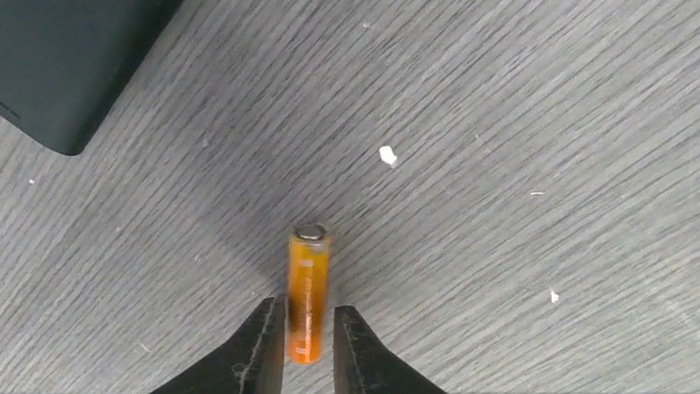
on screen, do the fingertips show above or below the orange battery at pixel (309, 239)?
Below.
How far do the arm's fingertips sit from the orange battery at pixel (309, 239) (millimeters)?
24 mm.
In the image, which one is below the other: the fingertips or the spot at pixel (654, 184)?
The fingertips.
